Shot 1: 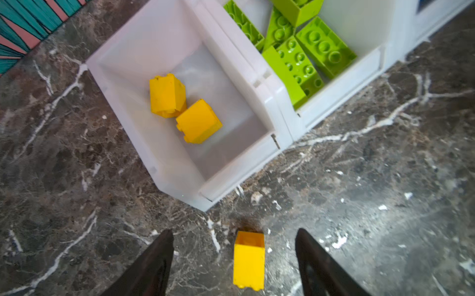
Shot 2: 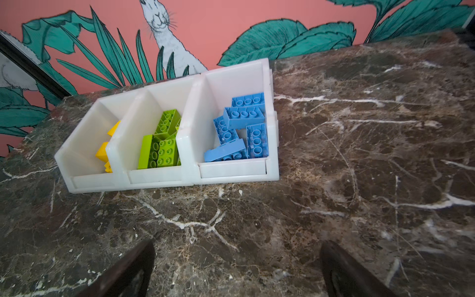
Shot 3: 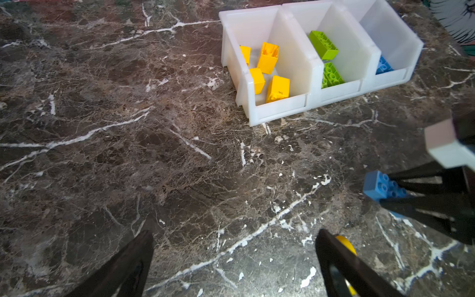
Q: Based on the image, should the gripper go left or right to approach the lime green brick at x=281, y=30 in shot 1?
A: right
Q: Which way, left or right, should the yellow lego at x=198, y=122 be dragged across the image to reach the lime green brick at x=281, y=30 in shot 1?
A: right
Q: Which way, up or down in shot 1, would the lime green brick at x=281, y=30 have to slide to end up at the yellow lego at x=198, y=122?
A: down
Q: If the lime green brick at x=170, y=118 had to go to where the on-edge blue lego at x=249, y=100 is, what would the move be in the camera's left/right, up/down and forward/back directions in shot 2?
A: 16.1 cm to the right, 2.3 cm up, 3.7 cm back
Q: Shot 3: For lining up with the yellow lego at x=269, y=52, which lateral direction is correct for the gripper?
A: right
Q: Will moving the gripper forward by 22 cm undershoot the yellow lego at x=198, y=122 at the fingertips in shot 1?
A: no
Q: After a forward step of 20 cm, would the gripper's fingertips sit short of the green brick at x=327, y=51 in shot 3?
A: yes
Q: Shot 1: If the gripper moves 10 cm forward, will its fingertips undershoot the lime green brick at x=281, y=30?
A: yes
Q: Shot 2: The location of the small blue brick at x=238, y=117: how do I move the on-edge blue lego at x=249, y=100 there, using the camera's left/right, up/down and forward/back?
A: 2.2 cm to the left, 3.7 cm down, 4.2 cm back
